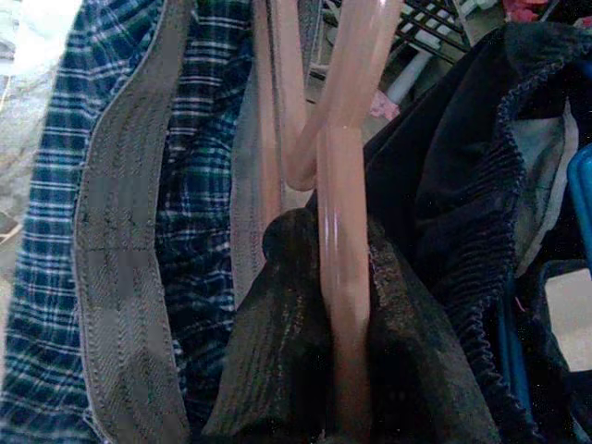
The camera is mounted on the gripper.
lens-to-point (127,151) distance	135 mm.
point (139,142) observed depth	137 mm.
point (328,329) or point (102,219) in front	Point (328,329).
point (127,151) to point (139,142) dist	5 mm.
